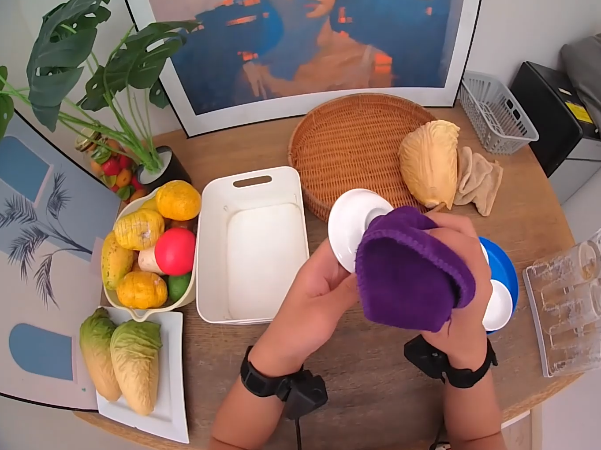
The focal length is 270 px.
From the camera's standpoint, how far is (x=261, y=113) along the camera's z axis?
0.603 metres

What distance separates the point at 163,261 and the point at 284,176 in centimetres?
24.5

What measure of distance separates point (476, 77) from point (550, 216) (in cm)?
41.4

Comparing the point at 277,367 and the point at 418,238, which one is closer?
the point at 418,238

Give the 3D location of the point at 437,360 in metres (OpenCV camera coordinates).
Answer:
(0.147, 0.152, 0.244)

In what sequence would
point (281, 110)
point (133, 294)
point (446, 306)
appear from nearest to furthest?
point (446, 306) → point (133, 294) → point (281, 110)

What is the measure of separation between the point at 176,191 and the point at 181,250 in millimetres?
92

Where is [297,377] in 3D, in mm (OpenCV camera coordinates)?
(-7, 157, 249)

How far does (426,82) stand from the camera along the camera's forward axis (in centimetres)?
52.5

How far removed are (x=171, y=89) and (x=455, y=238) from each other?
0.620 meters

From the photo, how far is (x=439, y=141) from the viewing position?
0.414 meters

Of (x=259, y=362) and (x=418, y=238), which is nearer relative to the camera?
(x=418, y=238)

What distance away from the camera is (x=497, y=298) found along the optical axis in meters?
0.347

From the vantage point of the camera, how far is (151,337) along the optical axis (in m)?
0.373

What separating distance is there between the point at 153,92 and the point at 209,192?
0.376 meters

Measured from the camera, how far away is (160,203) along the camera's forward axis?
397 mm

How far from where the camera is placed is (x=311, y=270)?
23.2 cm

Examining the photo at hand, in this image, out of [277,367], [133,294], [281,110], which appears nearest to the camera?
[277,367]

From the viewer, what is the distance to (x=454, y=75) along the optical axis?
0.496 m

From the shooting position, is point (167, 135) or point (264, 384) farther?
point (167, 135)

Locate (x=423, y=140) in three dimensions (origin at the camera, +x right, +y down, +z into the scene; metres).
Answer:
(0.213, -0.151, 0.426)

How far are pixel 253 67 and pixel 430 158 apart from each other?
0.398m

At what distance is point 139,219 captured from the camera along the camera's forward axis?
374 mm
